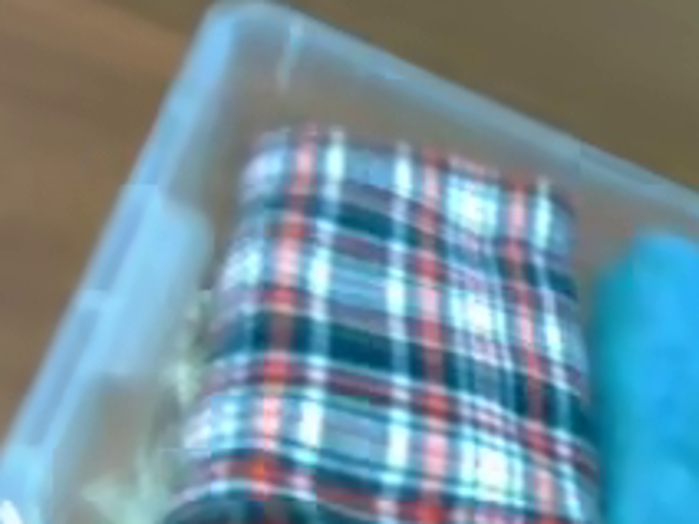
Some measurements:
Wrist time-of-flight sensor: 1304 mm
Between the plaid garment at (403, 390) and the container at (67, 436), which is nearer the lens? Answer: the container
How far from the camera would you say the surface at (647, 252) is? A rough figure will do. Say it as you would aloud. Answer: eighteen inches
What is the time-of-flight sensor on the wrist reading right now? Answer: The wrist time-of-flight sensor reads 1304 mm.
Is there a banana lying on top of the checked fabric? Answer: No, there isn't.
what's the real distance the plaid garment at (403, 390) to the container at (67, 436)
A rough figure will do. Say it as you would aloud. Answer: four inches
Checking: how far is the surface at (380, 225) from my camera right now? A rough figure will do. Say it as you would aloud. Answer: seventeen inches
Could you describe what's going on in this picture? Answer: A translucent plastic bin sits on a brown surface, seen up close and rather blurry. Inside it is a folded plaid cloth in white, red and dark tones, with a bright blue item beside it and something pale on the other side.
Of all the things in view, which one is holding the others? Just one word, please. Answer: Bin
